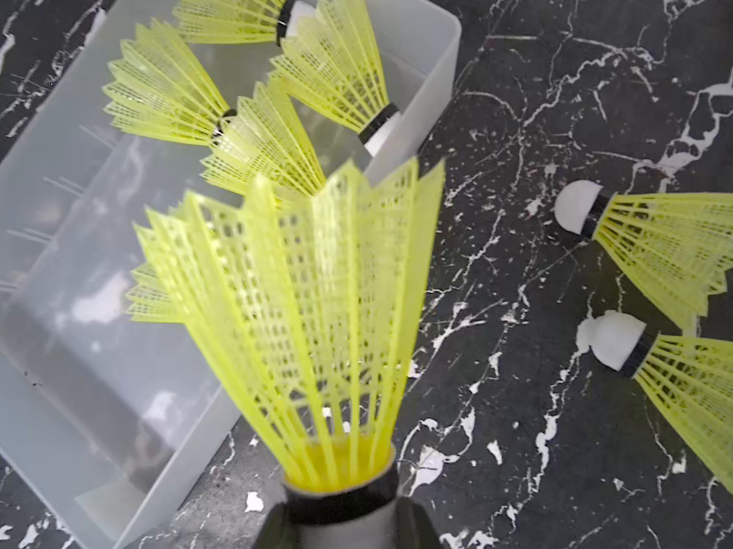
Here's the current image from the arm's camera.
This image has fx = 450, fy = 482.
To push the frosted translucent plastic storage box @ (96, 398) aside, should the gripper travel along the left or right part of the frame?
left

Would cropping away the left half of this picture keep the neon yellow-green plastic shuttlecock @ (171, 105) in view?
no

